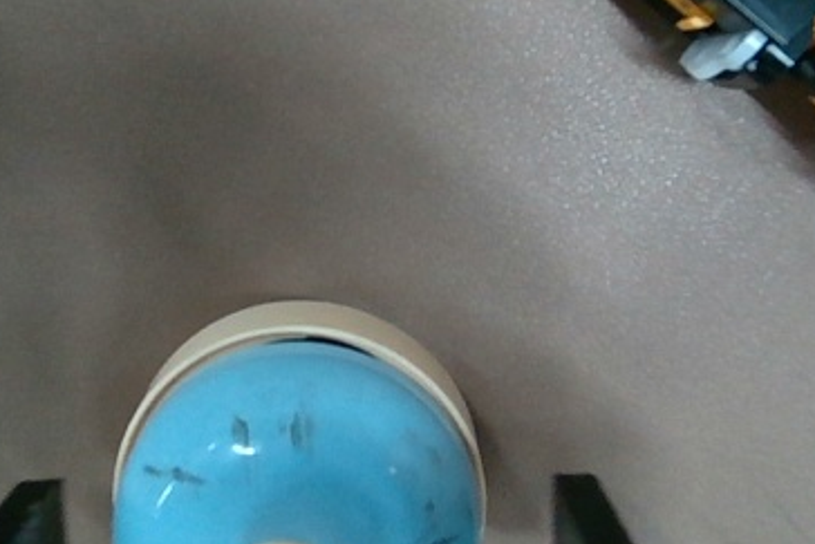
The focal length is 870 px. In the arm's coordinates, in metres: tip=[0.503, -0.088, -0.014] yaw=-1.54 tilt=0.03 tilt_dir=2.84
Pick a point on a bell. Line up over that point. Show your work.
Bell: at (298, 524)
Where the gripper would land: (308, 495)
Gap right in the picture ≈ 0.003 m
Gap up in the picture ≈ 0.017 m (as if seen from straight overhead; perspective puts the point's pixel below the landing spot)
Picture right, in the arm's axes = (cos(yaw), sin(yaw)) = (cos(-1.54), sin(-1.54)) = (0.031, -1.000)
Picture up, in the arm's axes = (-sin(yaw), cos(yaw)) = (1.000, 0.031)
Move = gap right · picture right + gap up · picture up = 0.003 · (0.031, -1.000) + 0.017 · (1.000, 0.031) = (0.017, -0.002) m
New position = tip + move = (0.503, -0.088) + (0.017, -0.002) = (0.520, -0.090) m
Length of the move = √(0.017² + (-0.002)²) = 0.017 m
Lined up already (within 0.02 m)? 0.017 < 0.02, so yes
